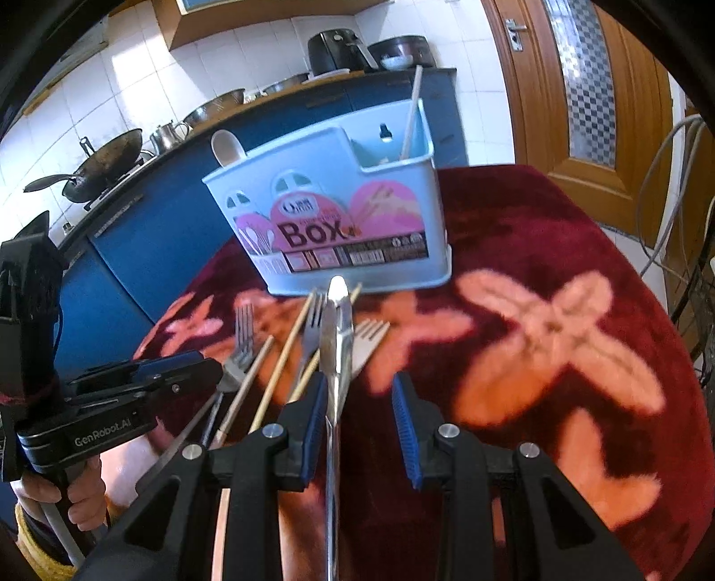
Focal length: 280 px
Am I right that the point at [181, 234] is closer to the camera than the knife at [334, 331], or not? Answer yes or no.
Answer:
no
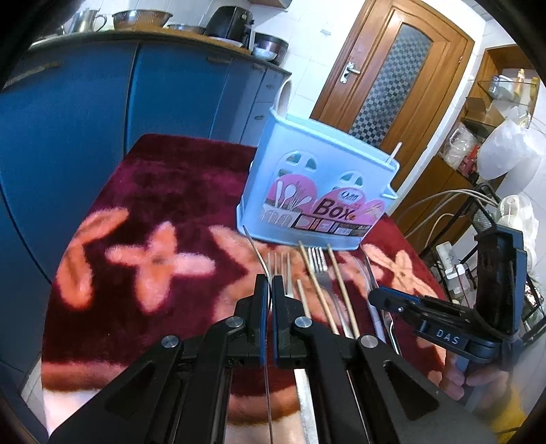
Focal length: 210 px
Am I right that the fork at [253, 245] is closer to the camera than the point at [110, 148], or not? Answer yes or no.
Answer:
yes
